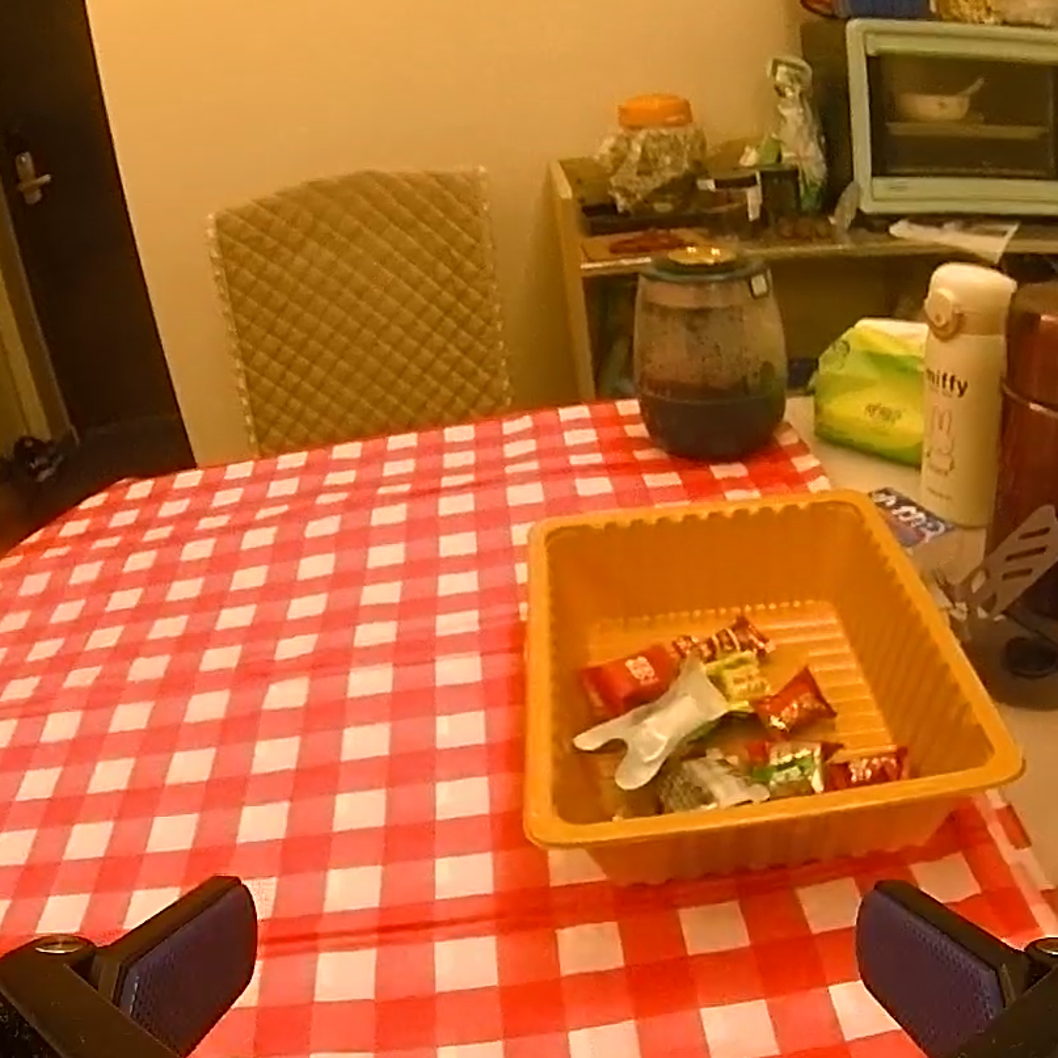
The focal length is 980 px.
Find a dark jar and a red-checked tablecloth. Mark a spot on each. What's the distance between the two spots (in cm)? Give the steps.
Dark jar: pixel (708, 352), depth ≈ 73.9 cm
Red-checked tablecloth: pixel (247, 665), depth ≈ 63.4 cm
Difference in the image plane ≈ 40.7 cm
Depth difference = 73.9 − 63.4 = 10.5 cm
Straight-line distance = √(difference in the image plane² + depth difference²) = √(40.7² + 10.5²) = 42.0 cm
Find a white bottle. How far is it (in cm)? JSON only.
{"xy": [960, 391], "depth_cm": 61.7}
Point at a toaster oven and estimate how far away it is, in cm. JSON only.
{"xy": [978, 114], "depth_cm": 119.5}
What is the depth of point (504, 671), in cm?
59.3
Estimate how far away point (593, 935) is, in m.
0.42
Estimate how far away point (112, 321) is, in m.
3.09
